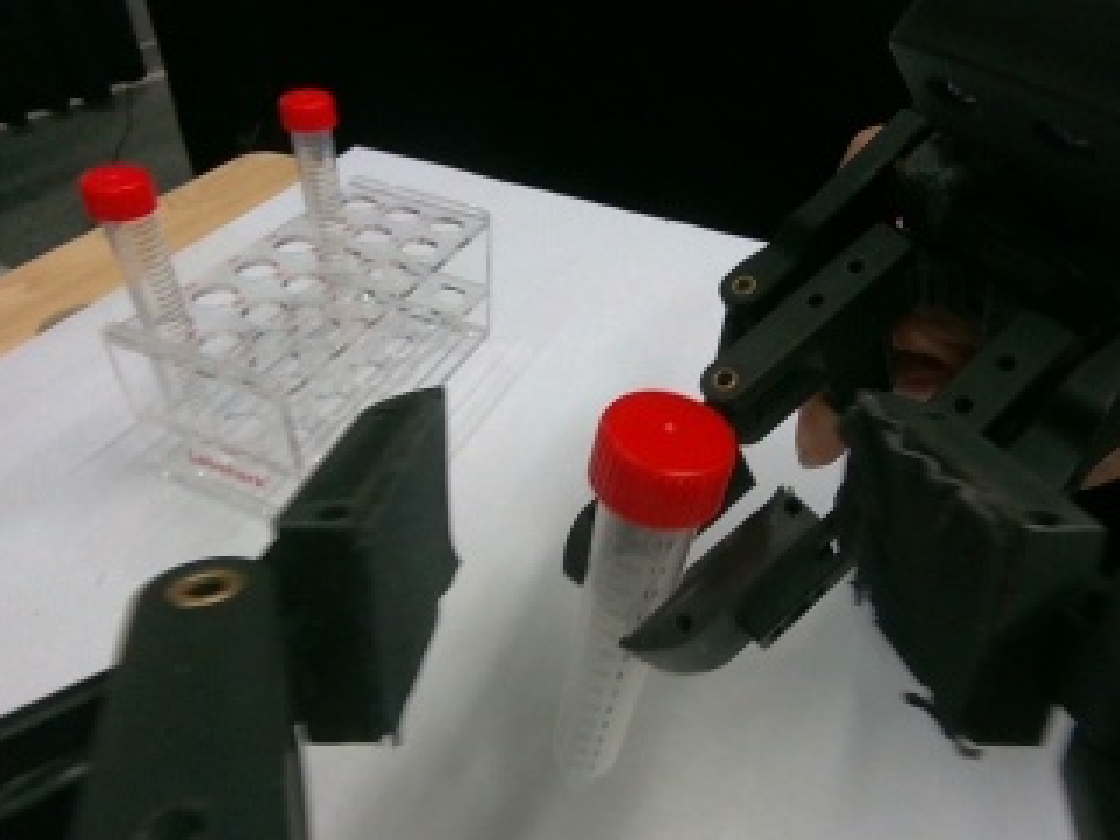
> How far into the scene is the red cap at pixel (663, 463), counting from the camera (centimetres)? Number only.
11.0
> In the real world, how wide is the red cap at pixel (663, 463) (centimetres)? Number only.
2.0
